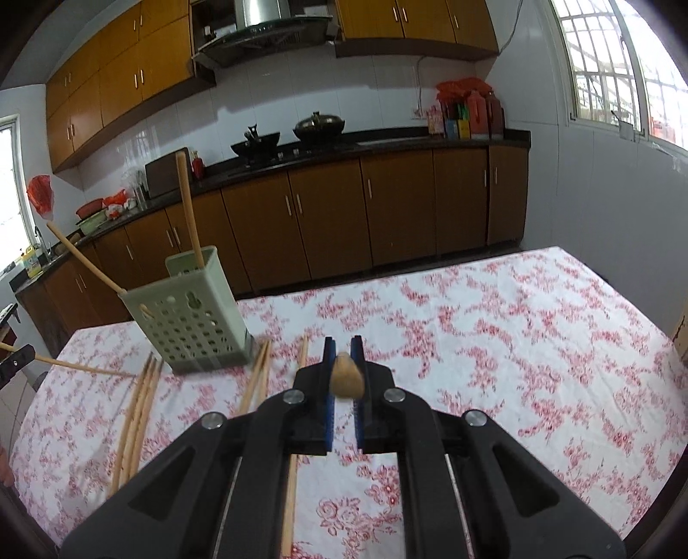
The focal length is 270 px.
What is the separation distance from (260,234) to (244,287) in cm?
36.4

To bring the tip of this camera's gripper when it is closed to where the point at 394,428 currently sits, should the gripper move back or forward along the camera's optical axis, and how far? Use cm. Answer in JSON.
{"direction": "back", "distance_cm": 6.0}

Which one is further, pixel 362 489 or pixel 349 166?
pixel 349 166

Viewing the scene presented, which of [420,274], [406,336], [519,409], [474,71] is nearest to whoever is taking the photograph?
[519,409]

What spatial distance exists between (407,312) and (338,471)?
0.745 ft

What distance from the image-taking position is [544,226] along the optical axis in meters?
1.32

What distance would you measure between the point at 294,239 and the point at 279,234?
85mm

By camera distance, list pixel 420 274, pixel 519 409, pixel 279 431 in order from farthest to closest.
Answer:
pixel 420 274
pixel 519 409
pixel 279 431

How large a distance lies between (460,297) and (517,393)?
0.18 metres

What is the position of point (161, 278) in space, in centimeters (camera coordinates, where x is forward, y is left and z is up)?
(141.5, 117.2, 1.2)

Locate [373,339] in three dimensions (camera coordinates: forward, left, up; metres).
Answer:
(0.317, -0.038, -0.072)

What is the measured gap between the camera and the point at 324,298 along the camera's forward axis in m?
0.41

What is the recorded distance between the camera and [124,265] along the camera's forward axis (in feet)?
4.32

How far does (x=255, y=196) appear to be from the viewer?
1266 mm

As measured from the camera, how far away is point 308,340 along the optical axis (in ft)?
1.08

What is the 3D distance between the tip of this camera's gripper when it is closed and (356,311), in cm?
24.0

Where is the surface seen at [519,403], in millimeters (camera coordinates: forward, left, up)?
(196, -174, -121)

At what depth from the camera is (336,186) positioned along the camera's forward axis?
1.29 m

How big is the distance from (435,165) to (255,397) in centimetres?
140.2

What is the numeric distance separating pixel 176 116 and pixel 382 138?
1.54 m

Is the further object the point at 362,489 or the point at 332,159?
the point at 332,159

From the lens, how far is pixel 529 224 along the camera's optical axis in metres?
1.47

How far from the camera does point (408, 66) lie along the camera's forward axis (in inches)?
55.10

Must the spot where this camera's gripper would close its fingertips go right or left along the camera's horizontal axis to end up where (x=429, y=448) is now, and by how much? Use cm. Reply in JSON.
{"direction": "right", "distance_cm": 2.0}

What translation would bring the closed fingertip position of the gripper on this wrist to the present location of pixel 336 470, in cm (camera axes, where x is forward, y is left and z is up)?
(5.3, 0.7, -12.5)

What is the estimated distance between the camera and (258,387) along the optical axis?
0.27 metres
